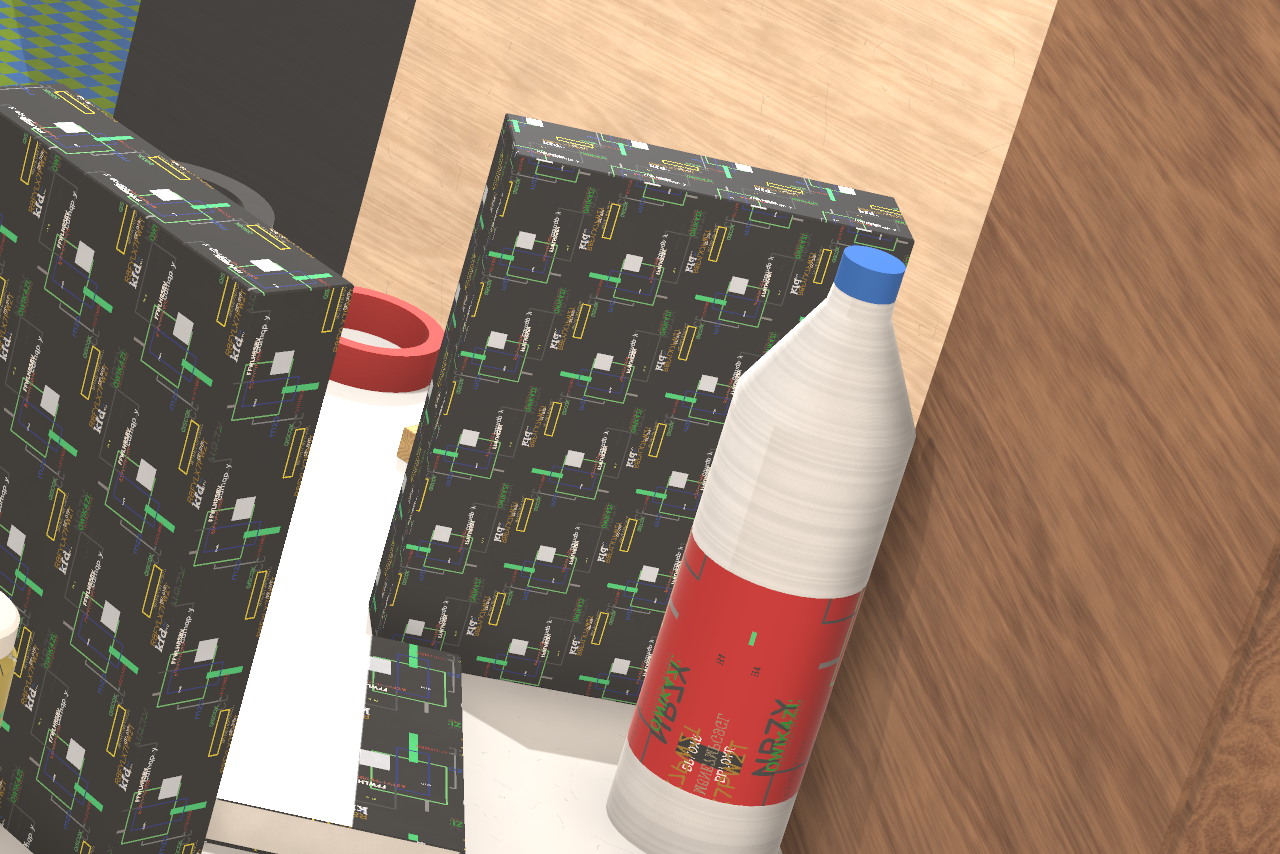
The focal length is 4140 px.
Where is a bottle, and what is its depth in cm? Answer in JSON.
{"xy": [771, 578], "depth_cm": 193.7}
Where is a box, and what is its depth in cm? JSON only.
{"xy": [595, 394], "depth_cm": 206.2}
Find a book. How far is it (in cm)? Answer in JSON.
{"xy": [344, 747], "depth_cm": 196.4}
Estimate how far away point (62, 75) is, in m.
4.871
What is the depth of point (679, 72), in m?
2.767
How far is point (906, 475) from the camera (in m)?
1.962
